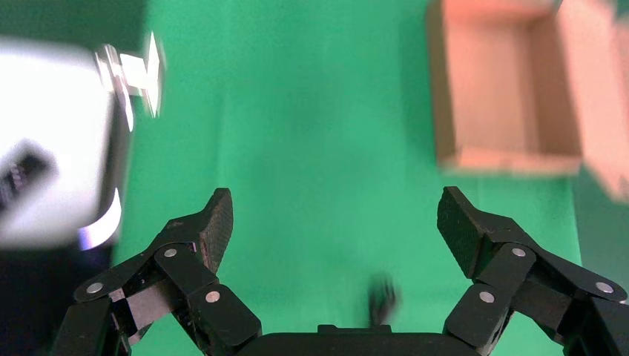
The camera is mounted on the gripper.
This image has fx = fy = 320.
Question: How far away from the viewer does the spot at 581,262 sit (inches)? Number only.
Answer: 17.1

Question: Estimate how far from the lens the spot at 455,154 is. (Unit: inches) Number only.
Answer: 15.4

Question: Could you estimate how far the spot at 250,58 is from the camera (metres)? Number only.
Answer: 0.378

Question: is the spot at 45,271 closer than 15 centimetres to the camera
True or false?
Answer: False.

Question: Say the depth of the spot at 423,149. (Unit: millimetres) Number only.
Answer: 407

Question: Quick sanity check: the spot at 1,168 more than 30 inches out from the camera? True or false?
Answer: False.

